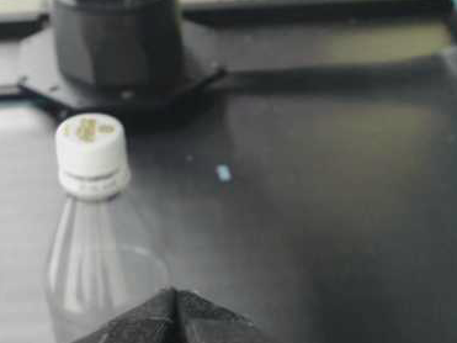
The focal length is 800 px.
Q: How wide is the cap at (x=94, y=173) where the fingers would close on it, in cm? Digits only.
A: 3.1
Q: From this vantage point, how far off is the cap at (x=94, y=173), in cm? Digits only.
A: 35.7
